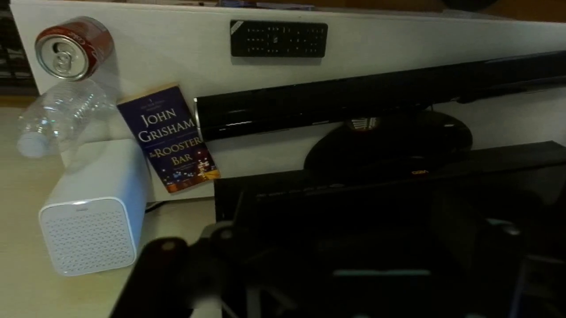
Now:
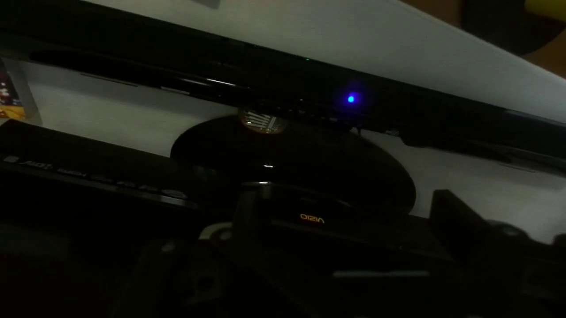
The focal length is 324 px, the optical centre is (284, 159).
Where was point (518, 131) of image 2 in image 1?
[530, 68]
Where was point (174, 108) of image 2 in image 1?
[302, 136]
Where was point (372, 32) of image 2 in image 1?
[416, 42]
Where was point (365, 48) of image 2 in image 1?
[414, 53]
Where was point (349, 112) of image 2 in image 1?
[421, 97]
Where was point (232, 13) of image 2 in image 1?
[330, 64]
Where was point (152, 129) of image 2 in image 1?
[289, 155]
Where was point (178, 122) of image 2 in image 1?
[305, 144]
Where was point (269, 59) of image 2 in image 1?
[365, 83]
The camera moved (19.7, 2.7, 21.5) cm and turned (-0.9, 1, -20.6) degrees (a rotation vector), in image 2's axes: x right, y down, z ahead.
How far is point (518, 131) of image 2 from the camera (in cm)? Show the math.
Match in image 1: (530, 68)
Lens distortion: small
Without the rotation = (530, 68) rotated by (0.9, -1, 20.6) degrees = (539, 154)
Parallax in y = 154 − 131 = 23 px
Pixels from centre = 154 − 159 = -5 px
Depth = (focal length × move down − pixels from centre × move ahead) ÷ parallax = (324 × 2.7 − (-5) × 21.5) ÷ 23 = (874.8 − (-107.5)) ÷ 23 = 982.3 ÷ 23 = 42.7 cm
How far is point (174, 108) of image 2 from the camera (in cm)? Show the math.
Match in image 1: (302, 136)
Lens distortion: small
Without the rotation = (302, 136) rotated by (0.9, -1, 20.6) degrees = (304, 138)
Parallax in x = 304 − 174 = 130 px
Pixels from centre = 304 − 284 = 20 px
Depth = (focal length × move right − pixels from centre × move ahead) ÷ parallax = (324 × 19.7 − 20 × 21.5) ÷ 130 = (6382.8 − 430) ÷ 130 = 5952.8 ÷ 130 = 45.8 cm
